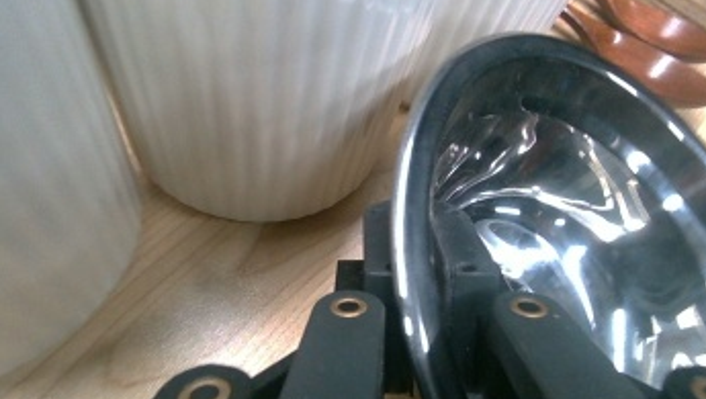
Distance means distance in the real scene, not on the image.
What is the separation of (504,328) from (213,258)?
9.4 centimetres

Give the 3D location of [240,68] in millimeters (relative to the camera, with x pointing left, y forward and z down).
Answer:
(21, 85, -25)

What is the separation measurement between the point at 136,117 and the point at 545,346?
101 millimetres

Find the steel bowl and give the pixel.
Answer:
(412, 234)

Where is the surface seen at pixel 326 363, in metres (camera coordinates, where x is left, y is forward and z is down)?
(0.004, 0.060, 0.022)

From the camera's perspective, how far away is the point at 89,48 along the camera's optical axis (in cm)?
8.6

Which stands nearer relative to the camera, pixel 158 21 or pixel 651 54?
pixel 158 21

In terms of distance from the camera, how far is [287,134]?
103 millimetres

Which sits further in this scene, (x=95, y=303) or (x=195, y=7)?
(x=95, y=303)

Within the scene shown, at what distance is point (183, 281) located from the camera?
129mm

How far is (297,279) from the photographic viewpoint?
5.37 inches

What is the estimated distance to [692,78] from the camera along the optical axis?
0.701 ft

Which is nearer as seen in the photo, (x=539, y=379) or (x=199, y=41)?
(x=539, y=379)

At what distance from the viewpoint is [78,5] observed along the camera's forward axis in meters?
0.083

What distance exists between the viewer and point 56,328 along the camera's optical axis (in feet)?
0.338

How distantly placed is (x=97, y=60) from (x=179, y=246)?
0.060 metres

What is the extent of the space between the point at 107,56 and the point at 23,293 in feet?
0.166

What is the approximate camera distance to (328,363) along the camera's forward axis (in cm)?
6.0
